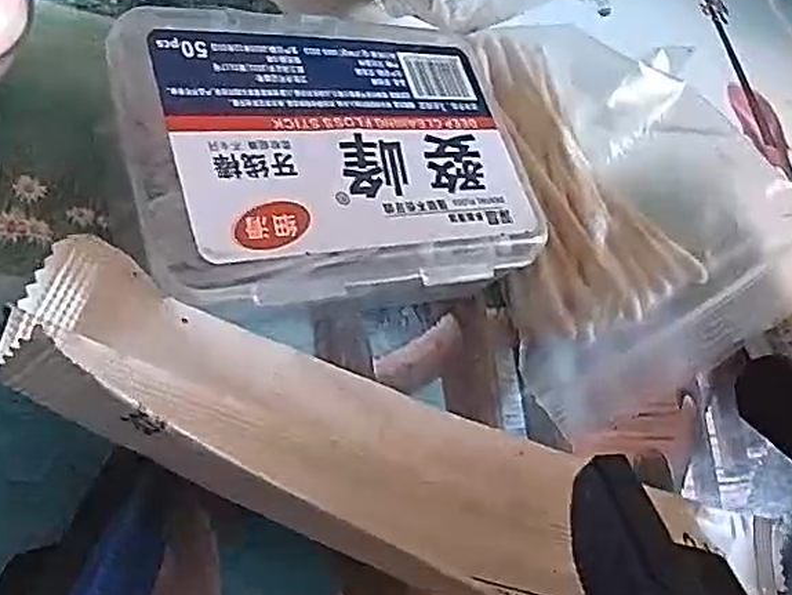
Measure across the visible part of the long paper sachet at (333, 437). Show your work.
True size: about 2.5 cm
Edges: (289, 528), (363, 378)
Size in the image = sqrt((363 - 289)^2 + (528 - 378)^2) = 167 px
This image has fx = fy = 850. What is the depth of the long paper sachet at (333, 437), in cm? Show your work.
Depth = focal length * true size / size in the image = 850 * 2.5 / 167 = 12.7 cm
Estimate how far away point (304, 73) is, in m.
0.147
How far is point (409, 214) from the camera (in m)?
0.146
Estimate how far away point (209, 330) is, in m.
0.119
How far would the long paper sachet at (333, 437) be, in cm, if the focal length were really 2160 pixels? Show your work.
Depth = focal length * true size / size in the image = 2160 * 2.5 / 167 = 32.3 cm
